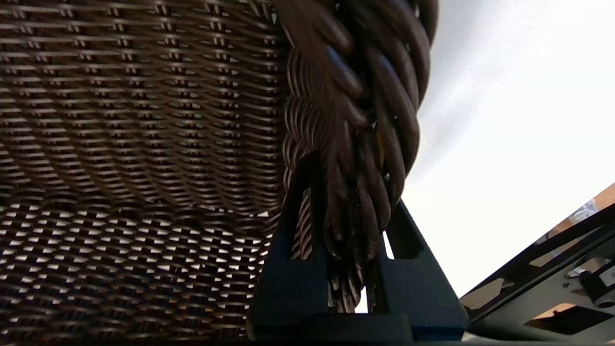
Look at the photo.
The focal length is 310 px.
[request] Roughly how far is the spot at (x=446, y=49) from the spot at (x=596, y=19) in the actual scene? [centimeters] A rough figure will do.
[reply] 8
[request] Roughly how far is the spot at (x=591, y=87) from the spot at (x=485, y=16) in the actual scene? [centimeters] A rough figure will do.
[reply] 9
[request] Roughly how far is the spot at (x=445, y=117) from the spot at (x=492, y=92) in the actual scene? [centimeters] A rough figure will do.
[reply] 3
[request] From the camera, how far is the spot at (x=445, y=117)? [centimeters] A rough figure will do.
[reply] 22
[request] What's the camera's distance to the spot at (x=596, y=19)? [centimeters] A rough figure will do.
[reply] 18
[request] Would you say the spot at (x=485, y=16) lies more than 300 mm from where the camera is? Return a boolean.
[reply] False
